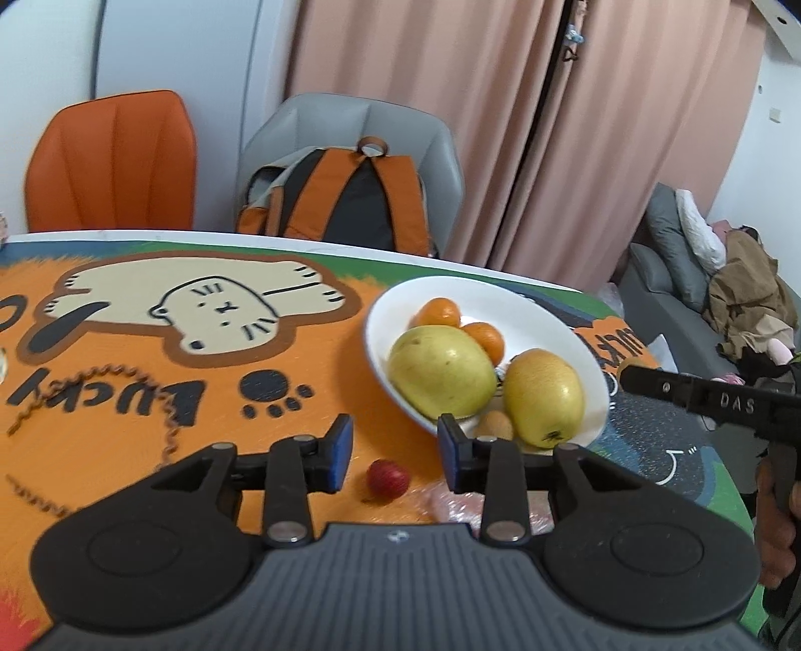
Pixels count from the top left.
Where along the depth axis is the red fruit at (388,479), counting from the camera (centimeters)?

around 20.0 centimeters

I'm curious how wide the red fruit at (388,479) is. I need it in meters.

around 0.025 meters

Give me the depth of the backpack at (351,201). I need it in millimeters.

around 647 millimeters

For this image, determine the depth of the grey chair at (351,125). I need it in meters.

around 0.731 meters

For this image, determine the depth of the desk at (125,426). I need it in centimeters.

around 19.6 centimeters

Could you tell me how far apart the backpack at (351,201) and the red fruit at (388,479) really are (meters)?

around 0.558 meters

